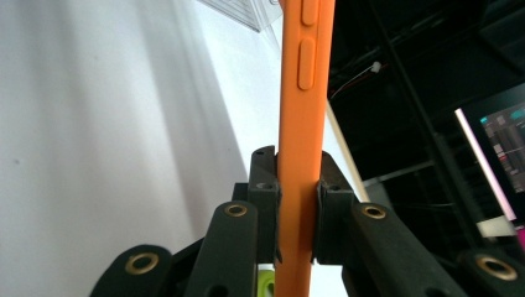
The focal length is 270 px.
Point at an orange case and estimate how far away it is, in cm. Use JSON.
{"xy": [308, 14], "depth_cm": 6.7}
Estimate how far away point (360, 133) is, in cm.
155.3
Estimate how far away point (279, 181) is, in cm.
8.0
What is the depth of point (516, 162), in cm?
110.9
